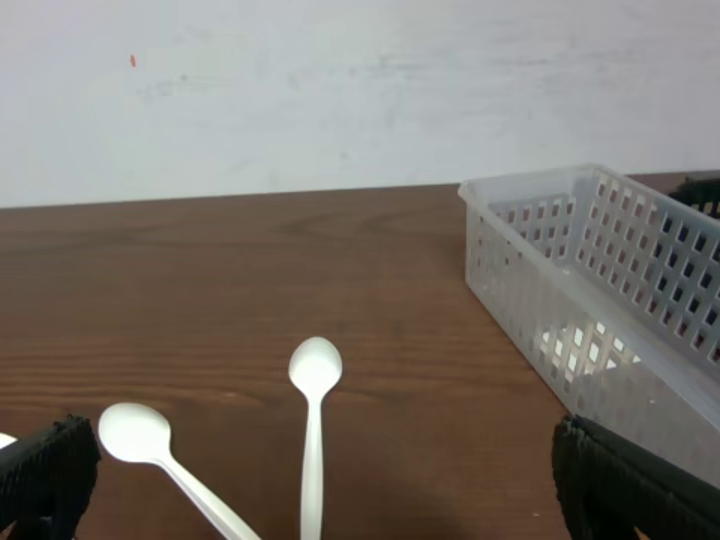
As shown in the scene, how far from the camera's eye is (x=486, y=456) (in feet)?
0.931

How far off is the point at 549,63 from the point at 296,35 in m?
0.283

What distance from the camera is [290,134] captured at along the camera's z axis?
0.574 metres

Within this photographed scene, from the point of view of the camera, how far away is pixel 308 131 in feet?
1.883

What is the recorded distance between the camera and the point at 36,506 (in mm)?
74

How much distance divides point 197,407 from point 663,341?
1.058 feet

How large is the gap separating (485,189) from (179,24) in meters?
0.366

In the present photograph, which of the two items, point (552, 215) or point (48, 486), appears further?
point (552, 215)

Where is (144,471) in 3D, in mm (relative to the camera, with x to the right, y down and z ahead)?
(-125, 117, 271)

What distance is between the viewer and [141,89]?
530 mm

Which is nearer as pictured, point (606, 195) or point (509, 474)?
point (509, 474)

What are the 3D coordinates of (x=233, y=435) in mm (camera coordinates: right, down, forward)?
(-79, 102, 294)

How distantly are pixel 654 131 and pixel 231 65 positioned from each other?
0.508 m

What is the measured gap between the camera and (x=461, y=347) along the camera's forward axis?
364 millimetres

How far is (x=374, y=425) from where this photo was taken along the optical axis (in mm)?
302

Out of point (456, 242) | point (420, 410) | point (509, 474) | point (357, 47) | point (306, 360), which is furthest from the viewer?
point (357, 47)

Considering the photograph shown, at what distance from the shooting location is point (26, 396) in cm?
31.9
